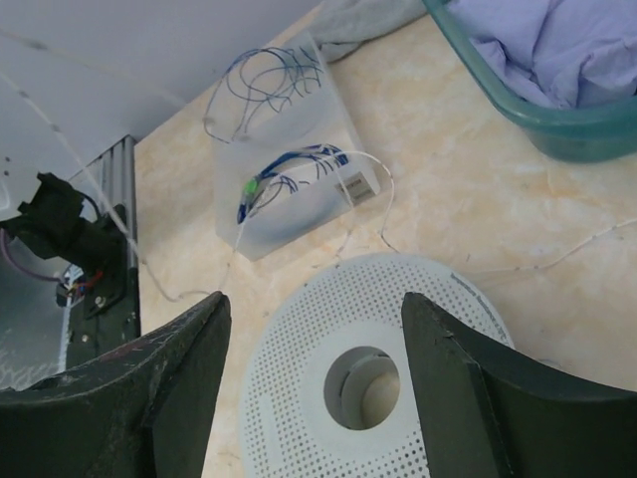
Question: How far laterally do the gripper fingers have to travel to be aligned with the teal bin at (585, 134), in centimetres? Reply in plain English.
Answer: 17.8cm to the right or so.

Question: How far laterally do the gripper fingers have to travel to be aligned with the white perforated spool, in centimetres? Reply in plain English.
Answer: 0.9cm to the right or so.

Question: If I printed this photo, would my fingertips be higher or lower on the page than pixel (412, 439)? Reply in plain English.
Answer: The fingertips are higher in the photo.

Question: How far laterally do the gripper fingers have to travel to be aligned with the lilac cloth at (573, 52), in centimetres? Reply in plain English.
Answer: 20.4cm to the right or so.

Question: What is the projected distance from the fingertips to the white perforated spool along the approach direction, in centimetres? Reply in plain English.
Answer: Approximately 8.3cm.

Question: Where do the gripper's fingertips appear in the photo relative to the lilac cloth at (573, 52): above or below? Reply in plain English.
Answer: In the photo, the gripper's fingertips are below the lilac cloth at (573, 52).

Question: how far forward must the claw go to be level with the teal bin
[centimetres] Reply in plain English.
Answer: Estimated 16.1cm.

